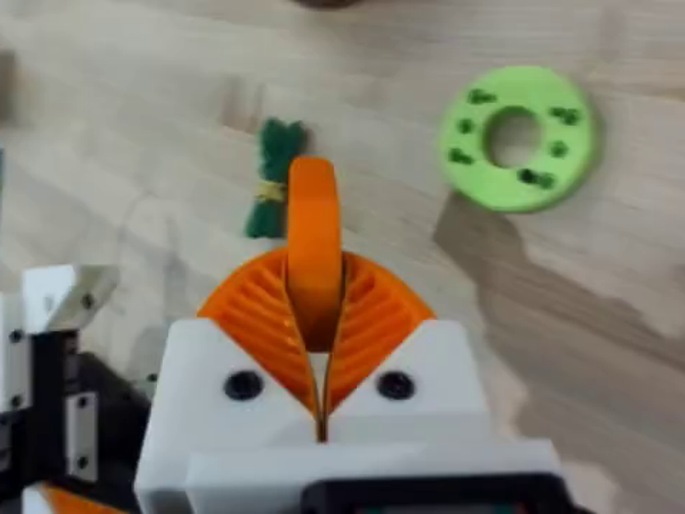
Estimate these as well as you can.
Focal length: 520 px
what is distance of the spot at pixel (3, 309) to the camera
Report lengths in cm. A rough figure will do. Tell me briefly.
The spot at pixel (3, 309) appears at a camera distance of 32 cm.

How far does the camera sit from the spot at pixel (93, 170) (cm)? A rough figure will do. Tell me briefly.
The range from the camera to the spot at pixel (93, 170) is 57 cm.

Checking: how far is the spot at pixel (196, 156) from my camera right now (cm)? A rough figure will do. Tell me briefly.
Along the camera's viewing axis, the spot at pixel (196, 156) is 49 cm out.

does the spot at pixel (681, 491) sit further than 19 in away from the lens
No

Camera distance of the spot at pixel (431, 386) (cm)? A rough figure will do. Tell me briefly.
The range from the camera to the spot at pixel (431, 386) is 14 cm.

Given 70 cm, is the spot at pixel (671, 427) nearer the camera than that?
Yes

